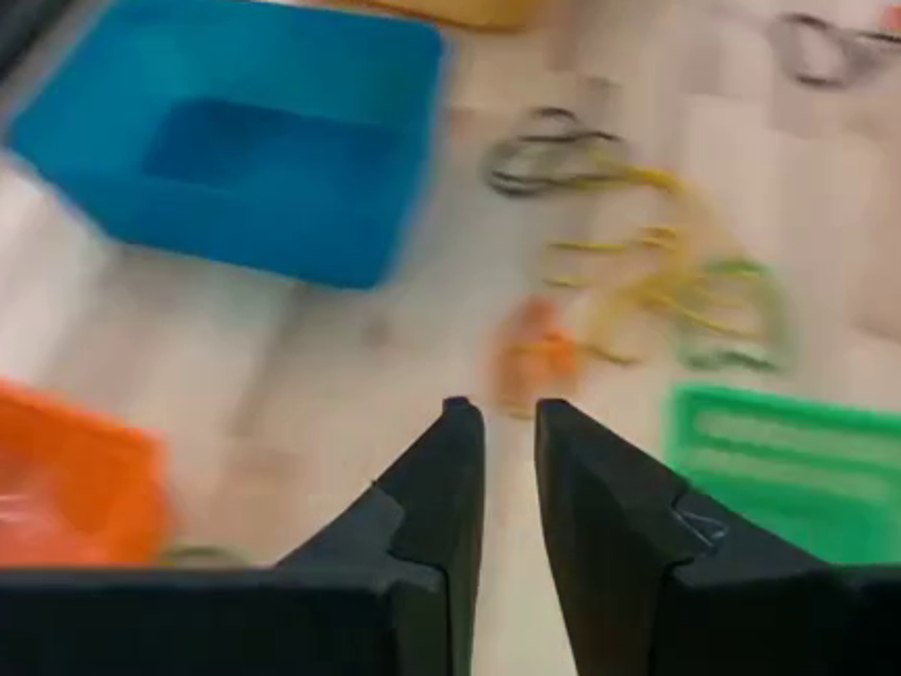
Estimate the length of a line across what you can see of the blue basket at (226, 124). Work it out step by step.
True size ~ 13.5 cm
Edge pixels: (199, 255), (244, 0)
Size in pixels = sqrt((244 - 199)**2 + (255 - 0)**2) = 259 px
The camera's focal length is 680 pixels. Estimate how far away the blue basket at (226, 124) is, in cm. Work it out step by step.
Depth = focal length * true size / size in pixels = 680 * 13.5 / 259 = 35.4 cm
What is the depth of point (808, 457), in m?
0.24
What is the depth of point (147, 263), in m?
0.34
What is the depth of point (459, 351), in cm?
31.2
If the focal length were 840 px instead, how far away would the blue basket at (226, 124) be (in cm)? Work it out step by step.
Depth = focal length * true size / size in pixels = 840 * 13.5 / 259 = 43.8 cm
